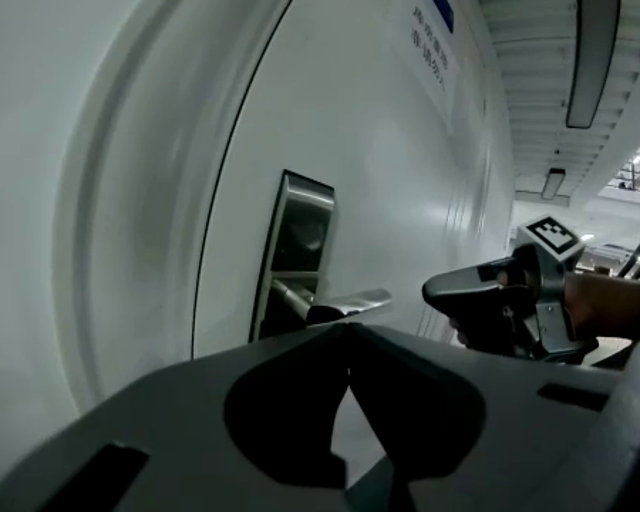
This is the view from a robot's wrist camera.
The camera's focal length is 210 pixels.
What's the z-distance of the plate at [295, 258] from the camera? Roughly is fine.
about 0.23 m
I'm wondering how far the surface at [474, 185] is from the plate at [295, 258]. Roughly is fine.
about 0.80 m
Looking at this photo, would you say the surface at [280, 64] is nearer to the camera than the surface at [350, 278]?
yes
